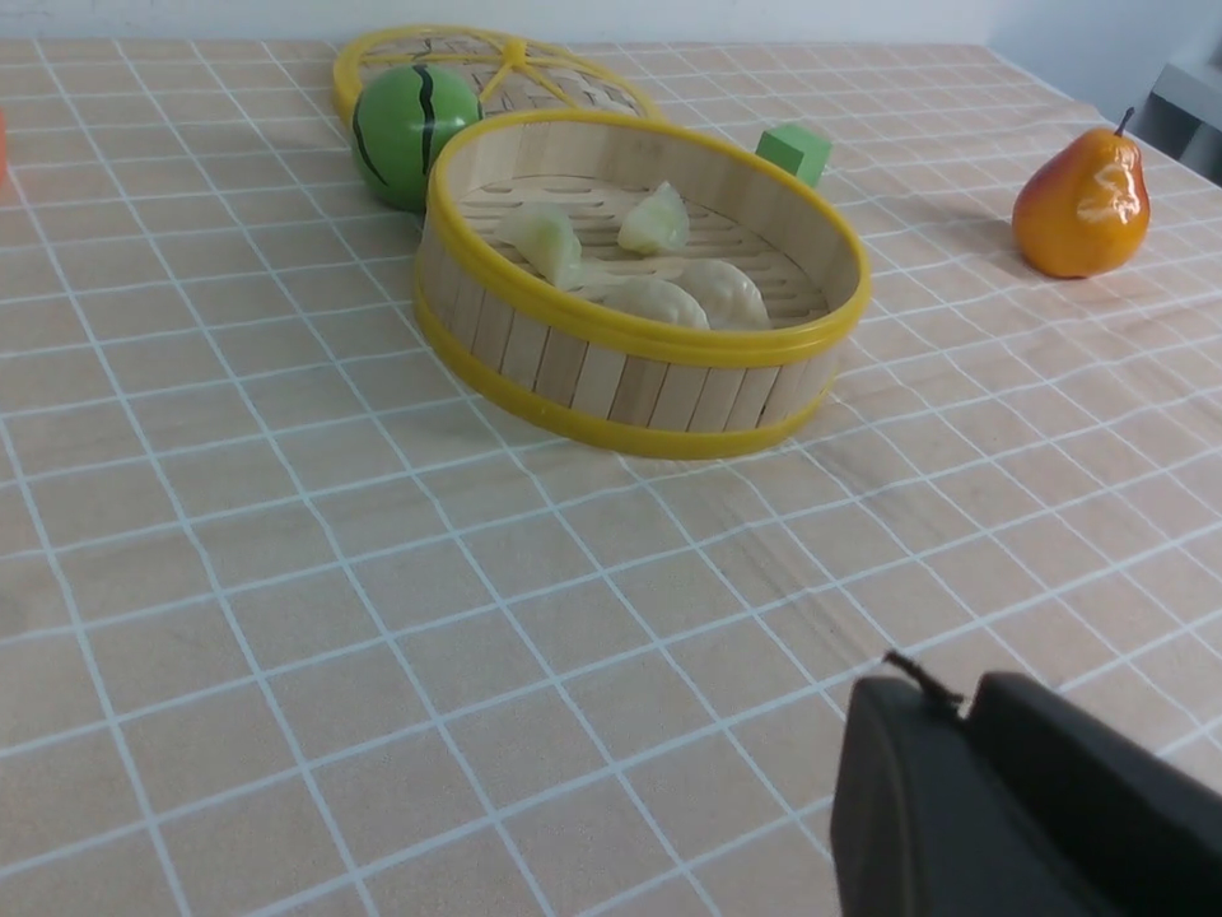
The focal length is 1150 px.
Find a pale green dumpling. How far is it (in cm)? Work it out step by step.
Location: (654, 231)
Endpoints: (634, 251), (683, 202)
Size in the image = sqrt((683 - 634)^2 + (251 - 202)^2) = 69 px
Real size: about 3.7 cm
Depth = focal length * real size / size in the image = 1150 * 3.7 / 69 = 61.7 cm
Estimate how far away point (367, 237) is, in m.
0.624
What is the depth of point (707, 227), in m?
0.627
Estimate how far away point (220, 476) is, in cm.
45.7
